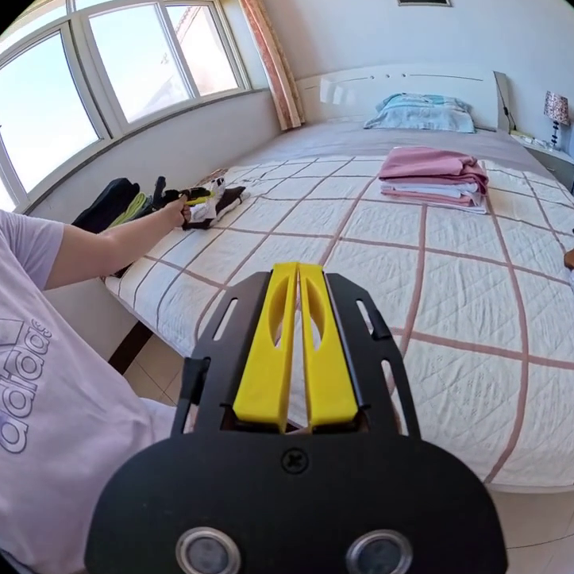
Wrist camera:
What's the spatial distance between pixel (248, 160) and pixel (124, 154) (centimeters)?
99.3 centimeters
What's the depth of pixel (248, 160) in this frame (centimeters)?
169.0 centimeters
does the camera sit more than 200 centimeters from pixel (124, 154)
no
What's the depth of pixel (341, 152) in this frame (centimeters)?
122.2 centimeters
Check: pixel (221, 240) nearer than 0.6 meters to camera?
no
